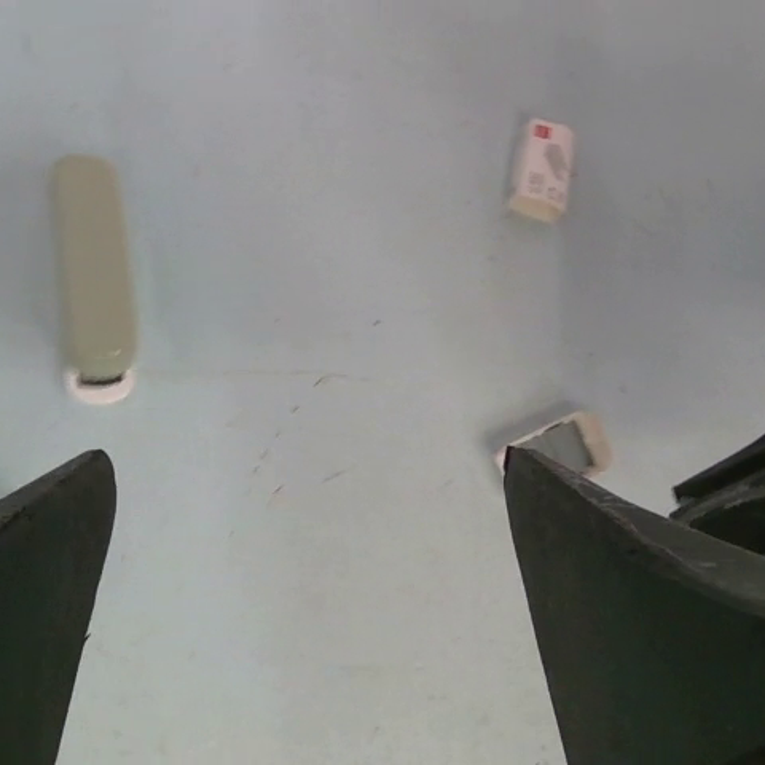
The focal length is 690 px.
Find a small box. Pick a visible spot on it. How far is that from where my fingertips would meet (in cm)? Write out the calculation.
Where the fingertips would meet: pixel (308, 466), depth ≈ 14.9 cm
Small box: pixel (544, 163), depth ≈ 39.2 cm
Ahead = object depth - fingertip depth = 39.2 - 14.9 = 24.3 cm
Right of the fingertips ≈ 13.3 cm
Down from the fingertips ≈ -14.5 cm
Distance = √(ahead² + right² + down²) = √(24.3² + 13.3² + (-14.5)²) = 31.3 cm
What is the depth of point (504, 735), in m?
0.326
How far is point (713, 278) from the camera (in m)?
0.427
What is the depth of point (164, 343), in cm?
33.1
